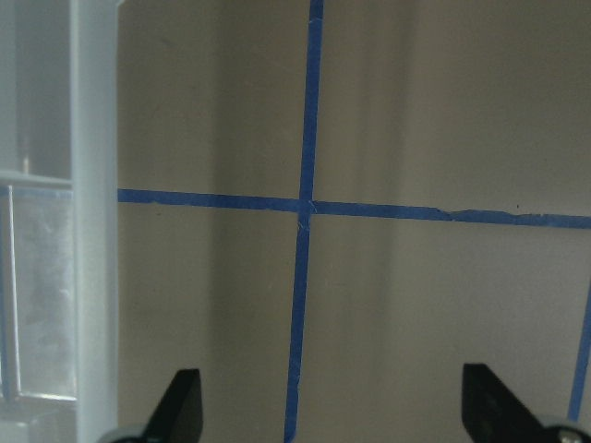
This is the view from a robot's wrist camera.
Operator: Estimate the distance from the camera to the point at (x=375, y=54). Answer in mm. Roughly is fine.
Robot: 315
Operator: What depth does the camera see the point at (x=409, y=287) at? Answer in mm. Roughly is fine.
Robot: 342
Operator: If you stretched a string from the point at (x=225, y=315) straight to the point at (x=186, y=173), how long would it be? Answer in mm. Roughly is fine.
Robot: 117
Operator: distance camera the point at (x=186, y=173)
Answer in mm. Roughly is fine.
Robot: 327
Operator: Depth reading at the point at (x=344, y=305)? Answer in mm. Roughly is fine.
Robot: 344
